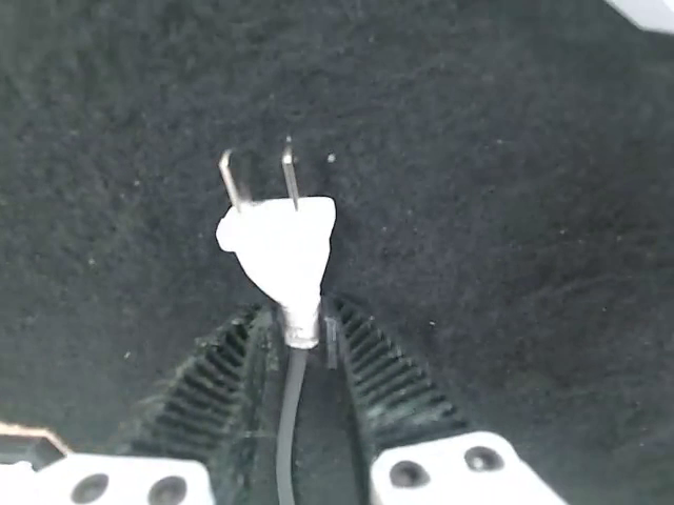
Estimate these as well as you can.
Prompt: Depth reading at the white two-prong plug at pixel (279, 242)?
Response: Somewhere near 10 centimeters.

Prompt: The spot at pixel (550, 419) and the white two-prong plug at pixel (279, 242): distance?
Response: Roughly 9 centimeters in a straight line.

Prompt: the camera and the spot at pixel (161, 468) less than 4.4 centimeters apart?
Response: No

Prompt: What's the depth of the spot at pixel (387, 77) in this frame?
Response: Around 9 centimeters.

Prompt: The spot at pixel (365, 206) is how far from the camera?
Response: About 11 centimeters from the camera.

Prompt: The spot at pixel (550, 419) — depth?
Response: Somewhere near 13 centimeters.

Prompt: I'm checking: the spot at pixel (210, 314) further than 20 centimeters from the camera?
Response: No

